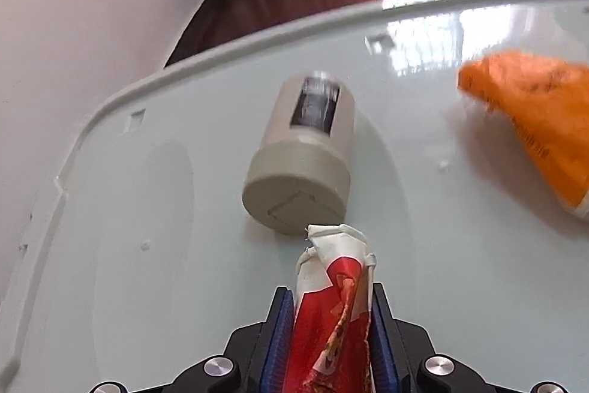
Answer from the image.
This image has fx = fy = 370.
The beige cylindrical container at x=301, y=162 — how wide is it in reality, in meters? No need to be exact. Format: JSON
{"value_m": 0.04}
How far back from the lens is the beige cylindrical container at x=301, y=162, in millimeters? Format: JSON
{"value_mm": 154}
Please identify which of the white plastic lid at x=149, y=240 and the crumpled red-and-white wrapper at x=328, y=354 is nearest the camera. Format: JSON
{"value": "crumpled red-and-white wrapper"}
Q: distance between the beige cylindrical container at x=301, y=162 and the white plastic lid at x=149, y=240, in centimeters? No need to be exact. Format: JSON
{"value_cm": 11}
